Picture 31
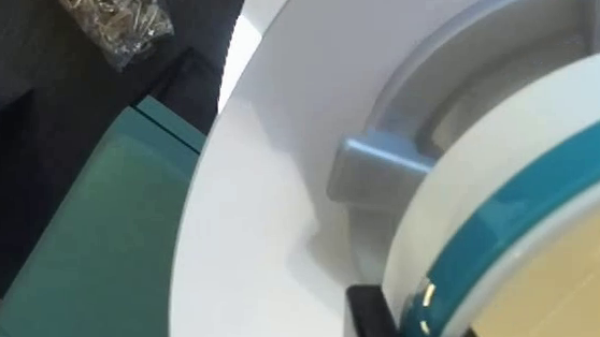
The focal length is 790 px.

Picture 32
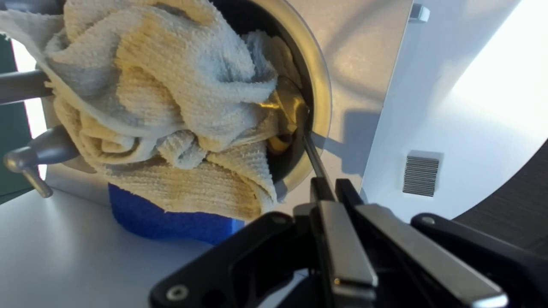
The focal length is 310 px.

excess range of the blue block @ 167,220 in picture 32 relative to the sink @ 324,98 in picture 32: 0.048 m
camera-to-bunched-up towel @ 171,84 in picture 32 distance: 0.169 m
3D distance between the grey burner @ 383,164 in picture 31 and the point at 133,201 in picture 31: 0.975 m
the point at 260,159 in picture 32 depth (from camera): 0.223 m
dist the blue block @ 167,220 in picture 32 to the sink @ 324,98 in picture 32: 0.152 m
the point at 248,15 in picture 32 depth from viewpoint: 0.200 m
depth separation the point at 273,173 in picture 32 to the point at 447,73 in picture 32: 0.324 m
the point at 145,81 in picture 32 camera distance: 0.181 m
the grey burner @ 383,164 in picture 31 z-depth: 0.205 m
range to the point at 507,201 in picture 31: 0.133 m
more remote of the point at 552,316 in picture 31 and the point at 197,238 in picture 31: The point at 197,238 in picture 31
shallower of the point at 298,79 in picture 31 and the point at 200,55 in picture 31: The point at 298,79 in picture 31
